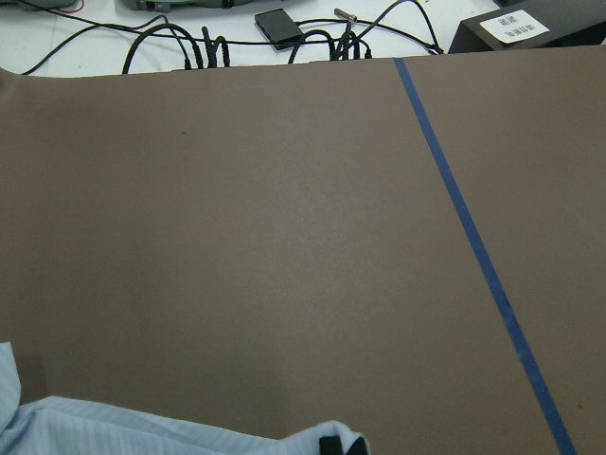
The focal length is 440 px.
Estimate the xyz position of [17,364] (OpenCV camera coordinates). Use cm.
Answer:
(-17.4, 8.4, 26.5)

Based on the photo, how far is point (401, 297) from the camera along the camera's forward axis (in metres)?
0.31

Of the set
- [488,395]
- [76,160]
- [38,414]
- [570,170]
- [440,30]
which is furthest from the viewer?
[440,30]

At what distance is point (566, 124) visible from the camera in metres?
0.42

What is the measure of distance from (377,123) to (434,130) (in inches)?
2.05

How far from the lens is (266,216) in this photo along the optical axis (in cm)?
33.6

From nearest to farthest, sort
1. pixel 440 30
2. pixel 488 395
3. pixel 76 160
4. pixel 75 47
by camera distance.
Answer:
1. pixel 488 395
2. pixel 76 160
3. pixel 75 47
4. pixel 440 30

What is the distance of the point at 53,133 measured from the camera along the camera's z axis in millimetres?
364

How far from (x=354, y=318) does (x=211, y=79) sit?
0.861ft

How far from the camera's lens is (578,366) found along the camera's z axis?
0.955 ft

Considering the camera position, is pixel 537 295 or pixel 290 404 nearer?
pixel 290 404

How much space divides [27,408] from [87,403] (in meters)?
0.03

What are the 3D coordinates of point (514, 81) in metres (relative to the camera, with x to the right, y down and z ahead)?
(0.213, -0.146, 0.444)

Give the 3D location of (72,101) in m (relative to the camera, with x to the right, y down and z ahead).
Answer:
(-0.204, -0.109, 0.384)

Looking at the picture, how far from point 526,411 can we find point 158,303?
9.66 inches

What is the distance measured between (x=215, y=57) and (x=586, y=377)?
45.9 centimetres

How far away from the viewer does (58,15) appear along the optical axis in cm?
61.1

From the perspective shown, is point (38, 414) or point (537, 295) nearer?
point (38, 414)

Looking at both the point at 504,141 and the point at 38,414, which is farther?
the point at 504,141

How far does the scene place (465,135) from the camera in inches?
15.69

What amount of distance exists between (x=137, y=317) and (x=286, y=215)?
0.418 feet

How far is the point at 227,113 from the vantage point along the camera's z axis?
0.39 meters

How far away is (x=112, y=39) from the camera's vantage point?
1.946 feet
